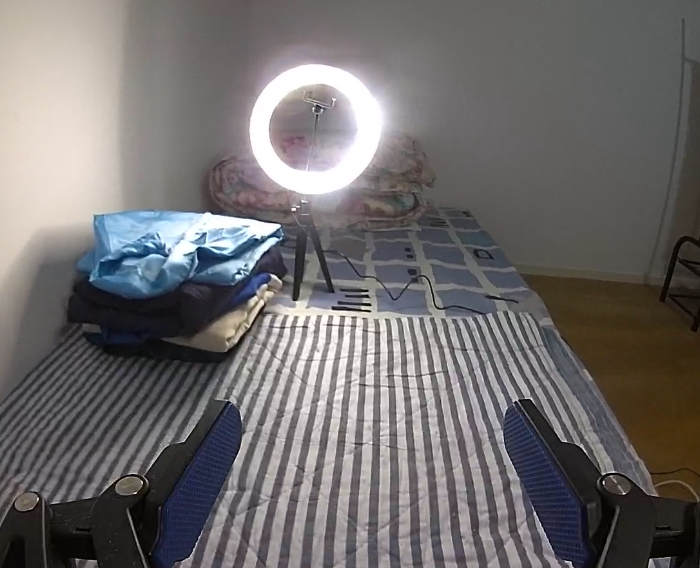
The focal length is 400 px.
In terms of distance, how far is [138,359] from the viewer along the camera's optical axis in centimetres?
61.4

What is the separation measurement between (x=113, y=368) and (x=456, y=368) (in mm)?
582

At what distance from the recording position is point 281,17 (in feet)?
4.922

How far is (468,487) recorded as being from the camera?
0.399 m

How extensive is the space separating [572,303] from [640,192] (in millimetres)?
824

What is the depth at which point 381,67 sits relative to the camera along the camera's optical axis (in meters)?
1.603

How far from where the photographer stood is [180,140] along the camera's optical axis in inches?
44.04

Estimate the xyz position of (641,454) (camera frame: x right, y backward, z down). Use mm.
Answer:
(794, -797, 463)

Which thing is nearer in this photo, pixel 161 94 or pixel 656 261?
pixel 161 94

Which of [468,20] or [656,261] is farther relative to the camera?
[656,261]

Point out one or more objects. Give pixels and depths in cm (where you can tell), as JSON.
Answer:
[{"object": "crumpled light blue garment", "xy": [175, 250], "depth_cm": 57.2}, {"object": "striped blanket", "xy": [381, 359], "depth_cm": 64.6}, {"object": "rolled floral quilt", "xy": [394, 192], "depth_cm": 130.5}, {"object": "lit ring light", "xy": [258, 127]}]

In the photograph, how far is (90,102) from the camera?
666mm

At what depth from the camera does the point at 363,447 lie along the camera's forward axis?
0.461 meters

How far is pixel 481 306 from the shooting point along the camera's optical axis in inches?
33.48

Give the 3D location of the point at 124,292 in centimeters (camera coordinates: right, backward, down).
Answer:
(-33.2, -51.9, 1.0)

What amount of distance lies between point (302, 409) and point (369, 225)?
91.7cm

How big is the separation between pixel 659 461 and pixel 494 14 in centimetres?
188.7

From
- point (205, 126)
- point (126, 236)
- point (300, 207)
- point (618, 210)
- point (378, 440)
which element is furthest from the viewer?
point (618, 210)
